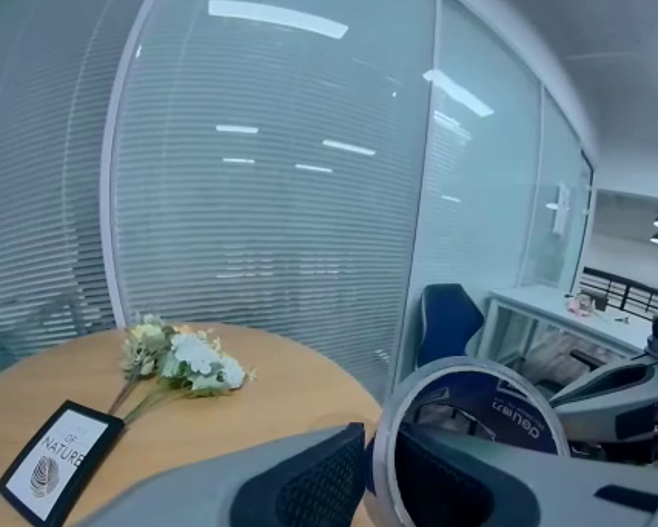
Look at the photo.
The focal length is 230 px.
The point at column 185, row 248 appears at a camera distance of 68.3 centimetres.
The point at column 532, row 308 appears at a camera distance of 94.2 centimetres.
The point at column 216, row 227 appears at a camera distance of 70.8 centimetres.
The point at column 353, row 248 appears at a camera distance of 87.9 centimetres.
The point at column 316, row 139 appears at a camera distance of 77.0 centimetres.
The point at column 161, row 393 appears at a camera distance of 34.8 centimetres.
